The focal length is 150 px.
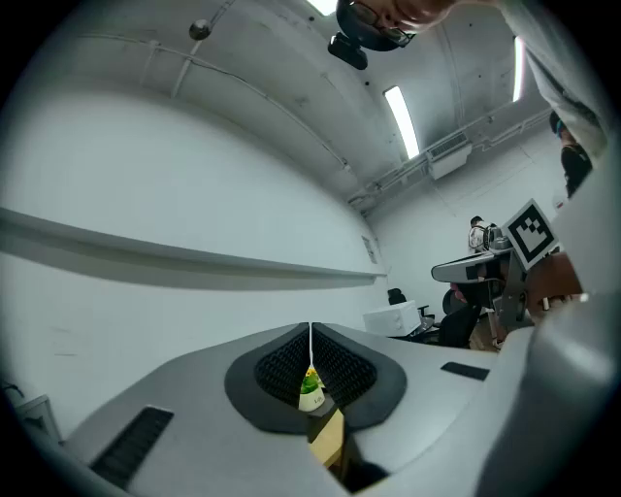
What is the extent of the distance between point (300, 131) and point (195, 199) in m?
1.594

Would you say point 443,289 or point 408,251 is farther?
point 408,251

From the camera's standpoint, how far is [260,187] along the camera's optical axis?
110.0cm

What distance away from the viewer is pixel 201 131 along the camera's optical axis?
0.816m

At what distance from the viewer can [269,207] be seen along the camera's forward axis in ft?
3.565

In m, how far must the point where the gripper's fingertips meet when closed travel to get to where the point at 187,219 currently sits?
0.810

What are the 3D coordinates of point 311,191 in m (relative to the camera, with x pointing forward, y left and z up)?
(1.805, -0.005, 0.755)

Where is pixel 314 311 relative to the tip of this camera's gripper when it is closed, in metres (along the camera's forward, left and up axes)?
(1.092, -0.020, -0.471)

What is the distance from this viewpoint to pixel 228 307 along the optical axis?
28.57 inches

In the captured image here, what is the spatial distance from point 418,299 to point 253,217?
10.273 ft

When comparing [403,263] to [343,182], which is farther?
[403,263]

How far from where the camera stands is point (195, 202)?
64.8 centimetres

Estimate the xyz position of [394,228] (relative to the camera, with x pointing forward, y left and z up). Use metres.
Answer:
(3.021, -1.866, 0.489)

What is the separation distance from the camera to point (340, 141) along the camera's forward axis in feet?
6.321

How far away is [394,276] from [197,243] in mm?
3261

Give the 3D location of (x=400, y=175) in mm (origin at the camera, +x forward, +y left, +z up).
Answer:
(2525, -1808, 1534)

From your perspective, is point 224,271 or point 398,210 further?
point 398,210

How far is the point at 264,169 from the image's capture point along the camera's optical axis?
124.4 centimetres

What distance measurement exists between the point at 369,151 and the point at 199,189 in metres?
2.578

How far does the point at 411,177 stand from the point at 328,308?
3359mm

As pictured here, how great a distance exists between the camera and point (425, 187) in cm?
264.8

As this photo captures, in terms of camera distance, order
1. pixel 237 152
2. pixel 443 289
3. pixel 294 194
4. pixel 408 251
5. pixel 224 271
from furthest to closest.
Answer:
pixel 408 251 → pixel 443 289 → pixel 294 194 → pixel 237 152 → pixel 224 271

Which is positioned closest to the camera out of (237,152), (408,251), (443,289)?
(237,152)

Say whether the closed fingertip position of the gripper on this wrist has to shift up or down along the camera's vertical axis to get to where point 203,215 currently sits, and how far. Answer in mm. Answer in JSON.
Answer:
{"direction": "up", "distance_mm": 241}

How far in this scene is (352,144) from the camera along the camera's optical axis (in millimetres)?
1993

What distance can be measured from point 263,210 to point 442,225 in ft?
10.696

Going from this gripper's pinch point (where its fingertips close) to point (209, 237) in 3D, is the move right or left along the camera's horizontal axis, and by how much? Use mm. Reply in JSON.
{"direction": "left", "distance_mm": 524}
